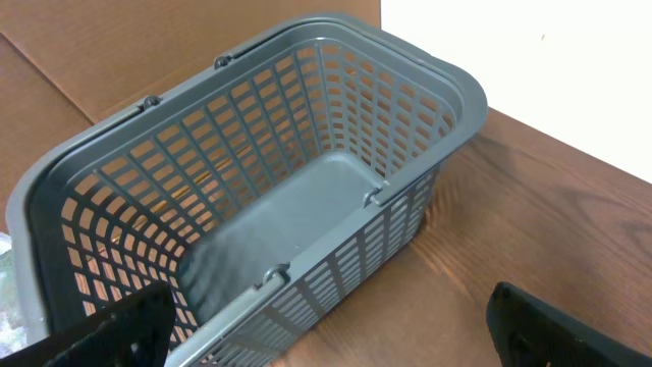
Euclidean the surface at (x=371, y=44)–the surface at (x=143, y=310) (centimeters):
38.6
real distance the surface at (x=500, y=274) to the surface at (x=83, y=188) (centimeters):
56.2
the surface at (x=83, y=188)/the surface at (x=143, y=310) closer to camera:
surface at (x=143, y=310)
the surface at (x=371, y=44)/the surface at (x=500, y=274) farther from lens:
surface at (x=500, y=274)
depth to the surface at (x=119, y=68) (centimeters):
49.3
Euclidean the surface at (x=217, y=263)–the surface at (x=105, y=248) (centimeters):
18.2
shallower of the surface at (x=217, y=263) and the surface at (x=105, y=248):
surface at (x=105, y=248)
